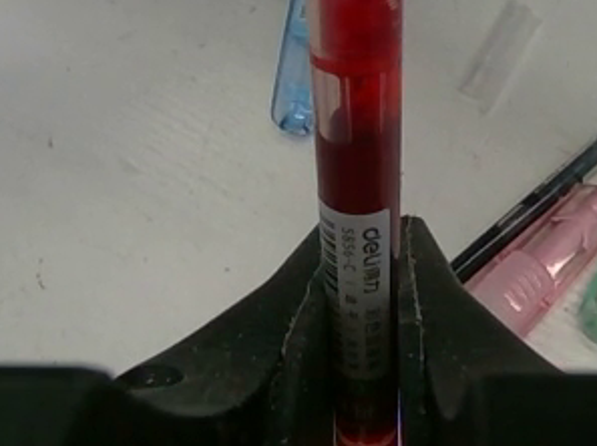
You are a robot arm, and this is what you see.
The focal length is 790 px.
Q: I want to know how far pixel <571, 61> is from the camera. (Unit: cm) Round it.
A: I'd say 29 cm.
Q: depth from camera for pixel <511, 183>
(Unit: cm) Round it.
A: Maybe 28 cm.
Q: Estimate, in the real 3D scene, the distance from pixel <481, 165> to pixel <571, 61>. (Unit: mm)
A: About 55 mm, straight-line.
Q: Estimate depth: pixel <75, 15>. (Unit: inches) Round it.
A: Roughly 14 in from the viewpoint.
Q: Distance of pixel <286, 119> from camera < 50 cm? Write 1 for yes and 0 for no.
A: 1
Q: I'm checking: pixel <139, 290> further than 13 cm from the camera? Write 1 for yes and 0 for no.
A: 1
